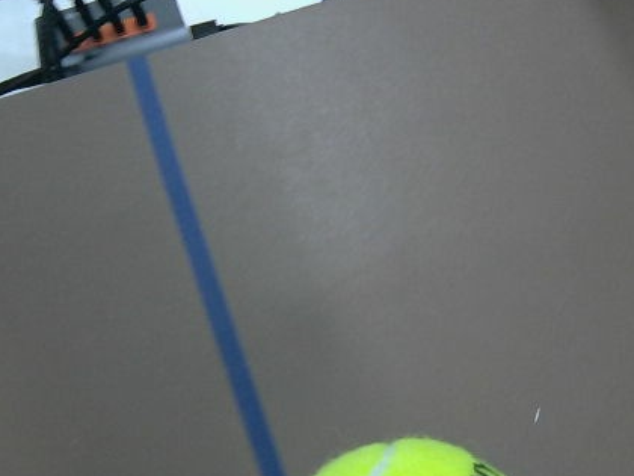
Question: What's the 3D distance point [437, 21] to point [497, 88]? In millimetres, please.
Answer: Approx. 51mm

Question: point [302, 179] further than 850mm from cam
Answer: No

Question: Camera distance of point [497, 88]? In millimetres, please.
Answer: Approx. 375mm

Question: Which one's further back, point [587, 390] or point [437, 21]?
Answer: Point [437, 21]

